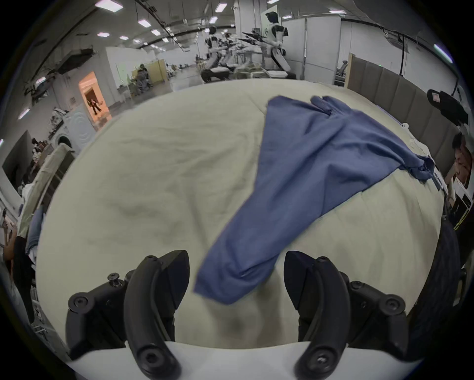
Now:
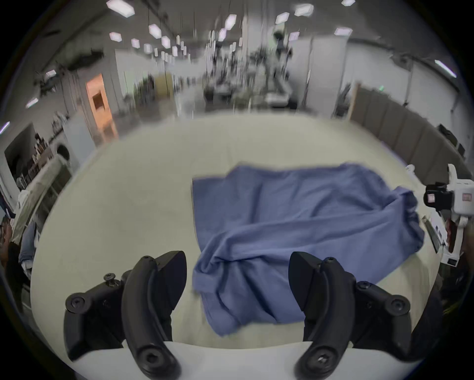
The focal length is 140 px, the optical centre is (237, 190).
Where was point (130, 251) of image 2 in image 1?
[172, 162]
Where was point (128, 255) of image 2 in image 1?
[169, 166]
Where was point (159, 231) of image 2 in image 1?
[201, 143]
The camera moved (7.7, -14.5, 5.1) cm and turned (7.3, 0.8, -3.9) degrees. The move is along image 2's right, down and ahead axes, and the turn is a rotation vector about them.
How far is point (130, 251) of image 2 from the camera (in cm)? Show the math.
Match in image 1: (172, 162)
Lens distortion: too large to triangulate
Depth ~ 19.9 cm
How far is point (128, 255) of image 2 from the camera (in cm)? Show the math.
Match in image 1: (169, 166)
Lens distortion: too large to triangulate
Depth ~ 19.2 cm
